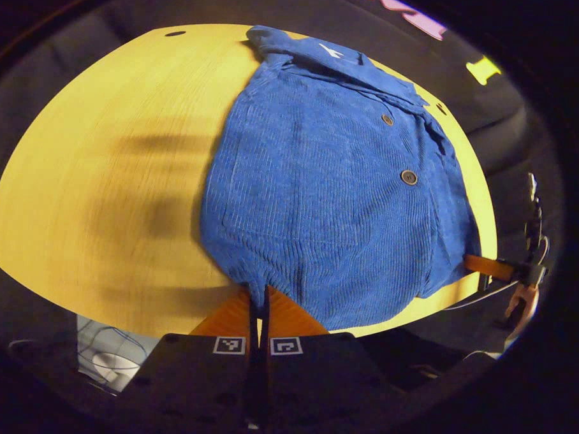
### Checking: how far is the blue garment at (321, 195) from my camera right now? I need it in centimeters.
18.3 centimeters

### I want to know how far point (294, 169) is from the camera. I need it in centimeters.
18.4 centimeters

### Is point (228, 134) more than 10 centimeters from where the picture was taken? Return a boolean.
true

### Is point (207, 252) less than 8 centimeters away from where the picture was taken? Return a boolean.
false

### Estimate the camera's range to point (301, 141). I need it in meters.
0.196 meters

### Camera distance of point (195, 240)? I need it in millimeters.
149 millimeters

